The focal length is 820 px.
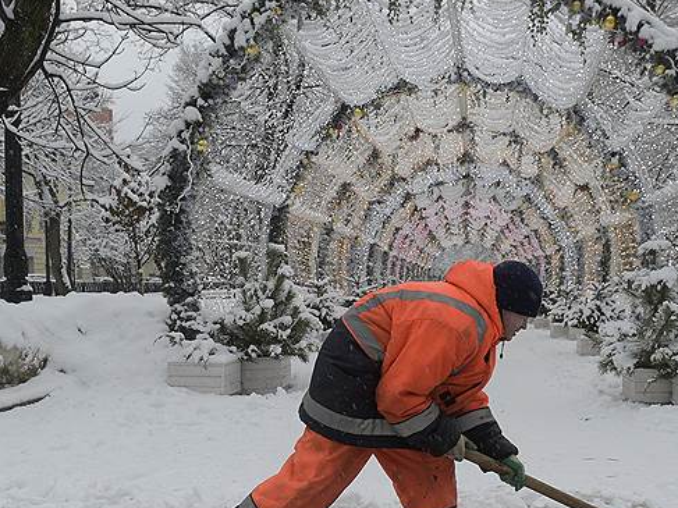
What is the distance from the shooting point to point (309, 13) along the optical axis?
32.9 feet

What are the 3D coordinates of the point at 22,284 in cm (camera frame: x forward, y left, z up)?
(1385, 543, -52)

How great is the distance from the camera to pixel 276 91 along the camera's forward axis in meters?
15.9

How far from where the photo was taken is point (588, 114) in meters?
14.6

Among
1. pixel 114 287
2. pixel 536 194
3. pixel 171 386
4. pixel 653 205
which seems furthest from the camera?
pixel 114 287

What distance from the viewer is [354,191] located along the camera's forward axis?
67.6 feet

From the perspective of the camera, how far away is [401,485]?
364cm

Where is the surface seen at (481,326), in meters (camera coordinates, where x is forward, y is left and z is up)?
(3.41, -0.59, -0.30)

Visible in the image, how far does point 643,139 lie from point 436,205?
17830mm

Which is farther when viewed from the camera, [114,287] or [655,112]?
[114,287]

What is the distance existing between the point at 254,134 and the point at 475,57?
440 cm

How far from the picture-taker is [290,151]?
50.6 feet

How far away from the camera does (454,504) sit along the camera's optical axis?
12.1 ft

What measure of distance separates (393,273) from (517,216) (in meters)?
7.12

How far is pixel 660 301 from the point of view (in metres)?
9.73

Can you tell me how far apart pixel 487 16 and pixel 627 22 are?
2.59 meters

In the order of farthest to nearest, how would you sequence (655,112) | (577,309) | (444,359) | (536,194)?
(536,194) > (577,309) > (655,112) > (444,359)

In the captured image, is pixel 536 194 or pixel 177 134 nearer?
pixel 177 134

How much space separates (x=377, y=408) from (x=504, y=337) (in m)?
0.69

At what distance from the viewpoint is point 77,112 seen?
11518mm

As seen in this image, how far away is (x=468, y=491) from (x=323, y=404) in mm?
2346

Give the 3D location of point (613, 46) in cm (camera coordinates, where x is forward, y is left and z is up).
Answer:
(1008, -325, 246)

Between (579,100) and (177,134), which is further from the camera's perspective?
(579,100)
